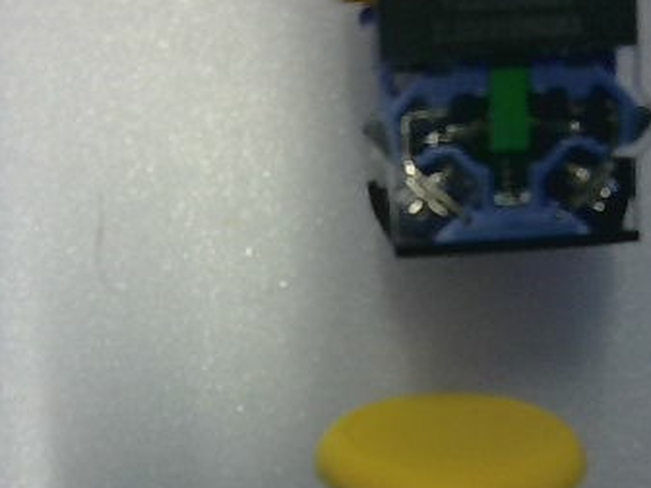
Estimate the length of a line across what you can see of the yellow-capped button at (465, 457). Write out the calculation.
Physical size ≈ 4.1 cm
Endpoints: (318, 457), (584, 457)
Apparent size = 584 − 318 = 266 px
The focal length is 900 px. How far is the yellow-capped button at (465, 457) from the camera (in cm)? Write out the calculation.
Distance = focal length × physical size ÷ apparent size = 900 × 4.1 ÷ 266 = 13.9 cm
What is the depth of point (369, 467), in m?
0.128
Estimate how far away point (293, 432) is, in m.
0.152
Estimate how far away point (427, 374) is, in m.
0.151
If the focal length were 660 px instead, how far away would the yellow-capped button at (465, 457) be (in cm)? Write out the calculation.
Distance = focal length × physical size ÷ apparent size = 660 × 4.1 ÷ 266 = 10.2 cm
